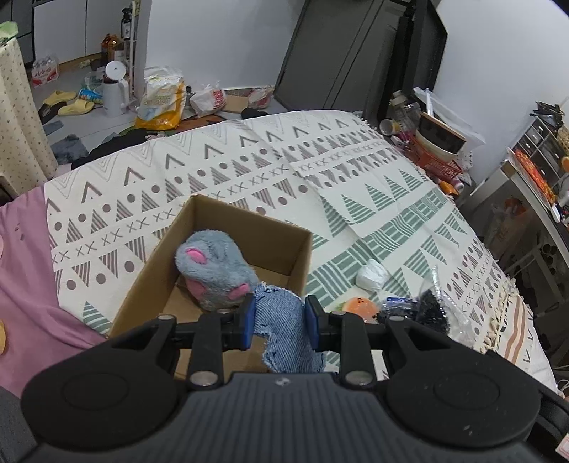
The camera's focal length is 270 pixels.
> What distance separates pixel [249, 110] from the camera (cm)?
140.8 cm
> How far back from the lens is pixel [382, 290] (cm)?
39.8 cm
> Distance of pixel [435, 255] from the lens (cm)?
48.3 cm
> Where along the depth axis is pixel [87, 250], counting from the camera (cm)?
31.2 cm
